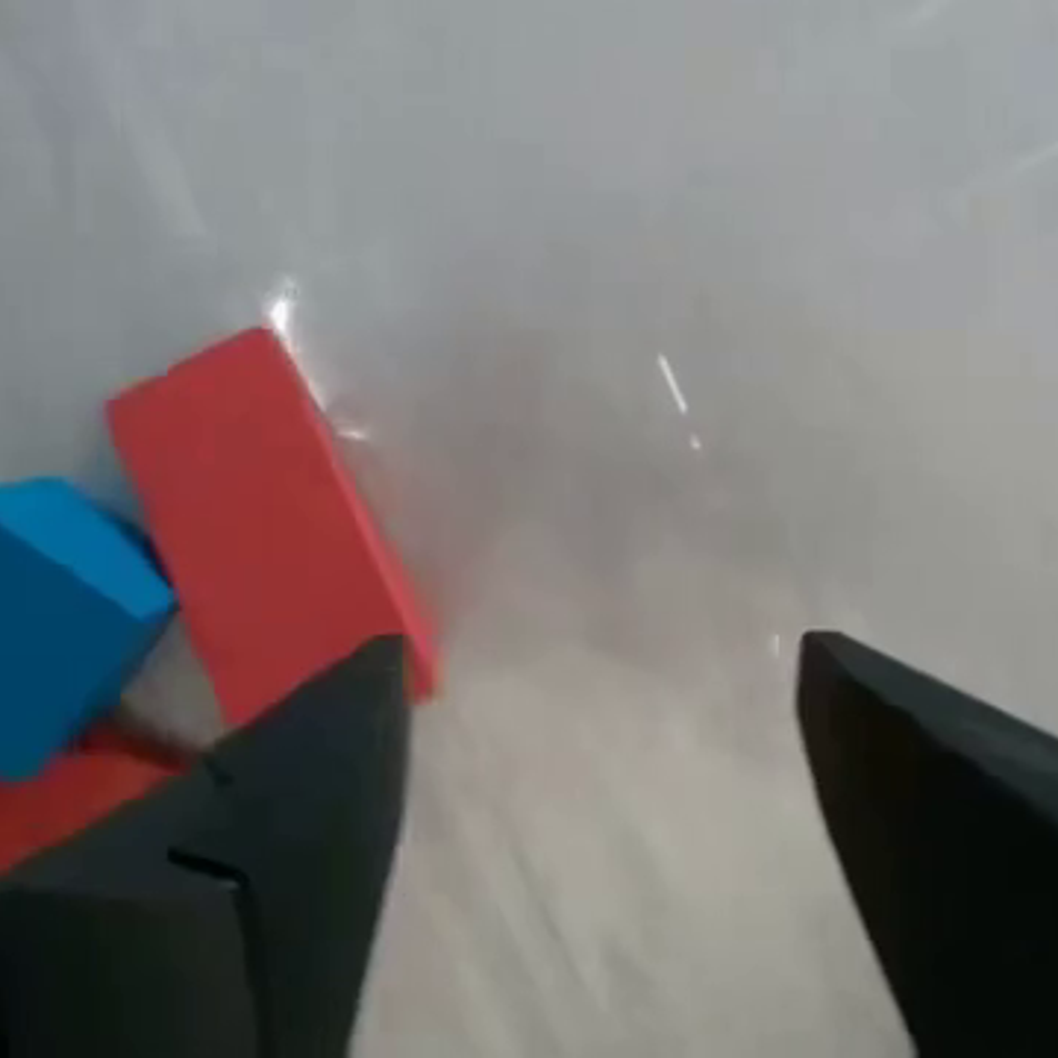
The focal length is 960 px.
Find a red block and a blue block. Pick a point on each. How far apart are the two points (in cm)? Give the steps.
Red block: pixel (271, 548), depth ≈ 13.9 cm
Blue block: pixel (10, 627), depth ≈ 12.4 cm
Offset in the image plane ≈ 3.2 cm
Depth offset = 13.9 - 12.4 = 1.5 cm
Distance = √(offset in the image plane² + depth offset²) = √(3.2² + 1.5²) = 3.5 cm
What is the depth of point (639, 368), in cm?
15.8
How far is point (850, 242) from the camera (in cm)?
15.8
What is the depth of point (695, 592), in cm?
16.3
